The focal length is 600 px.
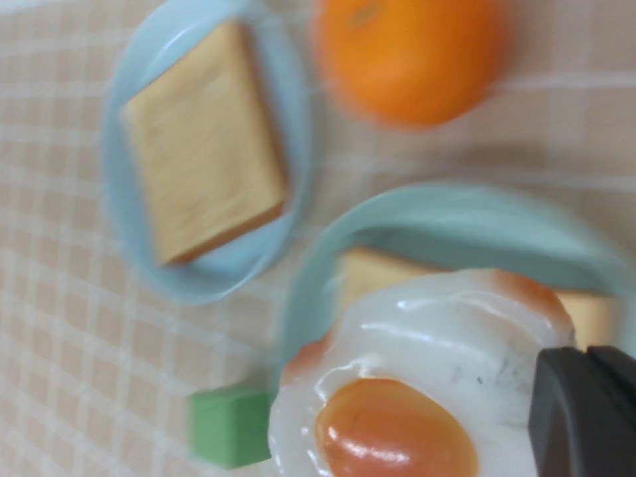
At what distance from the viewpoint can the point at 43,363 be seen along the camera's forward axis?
53.1cm

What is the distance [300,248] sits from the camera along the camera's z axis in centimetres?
32.9

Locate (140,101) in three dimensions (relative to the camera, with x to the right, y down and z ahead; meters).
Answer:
(-0.118, -0.091, 0.408)

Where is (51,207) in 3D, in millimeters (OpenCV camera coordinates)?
(-230, -27, 532)

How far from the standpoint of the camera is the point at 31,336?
1.800 feet

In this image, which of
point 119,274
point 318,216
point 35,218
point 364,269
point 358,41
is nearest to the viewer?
point 358,41

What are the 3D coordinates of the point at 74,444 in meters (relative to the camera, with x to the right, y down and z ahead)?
(-0.195, 0.166, 0.491)

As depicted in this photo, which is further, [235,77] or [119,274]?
[119,274]

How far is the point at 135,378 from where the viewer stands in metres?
0.437

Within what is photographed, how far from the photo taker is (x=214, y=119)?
35.0 centimetres

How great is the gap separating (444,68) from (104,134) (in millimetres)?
291

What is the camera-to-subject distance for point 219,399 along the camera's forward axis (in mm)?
320

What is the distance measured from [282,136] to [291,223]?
0.161 ft

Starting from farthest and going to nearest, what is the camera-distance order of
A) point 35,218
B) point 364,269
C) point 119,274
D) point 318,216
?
point 35,218
point 119,274
point 318,216
point 364,269

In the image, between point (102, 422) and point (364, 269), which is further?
point (102, 422)

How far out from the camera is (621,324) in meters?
0.209

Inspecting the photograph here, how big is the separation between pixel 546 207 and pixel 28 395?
0.490 m

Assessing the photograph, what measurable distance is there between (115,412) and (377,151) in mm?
291

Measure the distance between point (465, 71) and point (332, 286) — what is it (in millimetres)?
126

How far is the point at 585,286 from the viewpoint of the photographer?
219mm

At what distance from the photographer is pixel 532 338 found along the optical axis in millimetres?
112

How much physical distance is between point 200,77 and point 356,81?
15.0 centimetres

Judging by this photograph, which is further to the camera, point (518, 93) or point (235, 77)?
point (235, 77)
